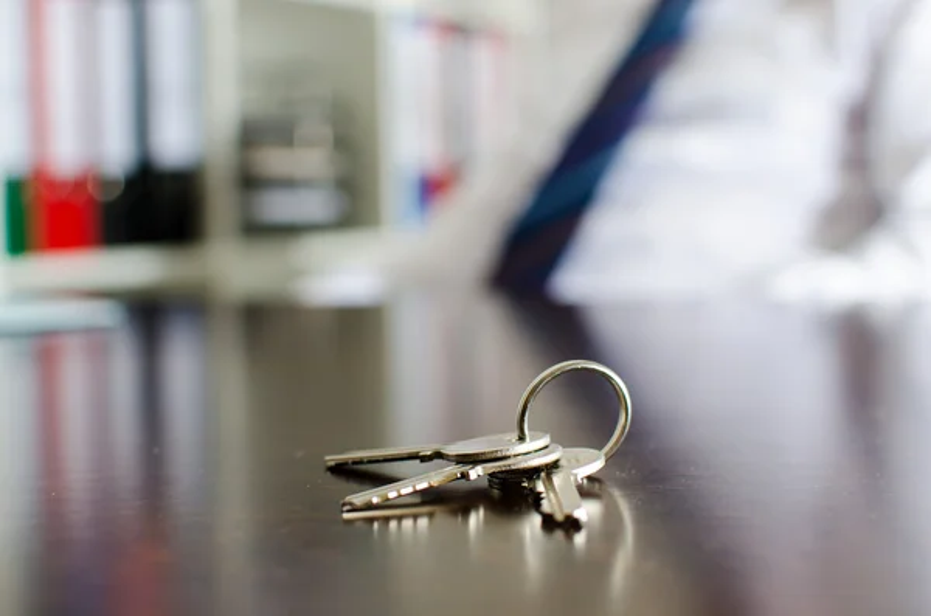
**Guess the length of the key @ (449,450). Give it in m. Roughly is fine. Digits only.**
0.05

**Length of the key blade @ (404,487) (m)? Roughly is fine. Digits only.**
0.03

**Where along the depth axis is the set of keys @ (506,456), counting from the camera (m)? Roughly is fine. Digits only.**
0.38

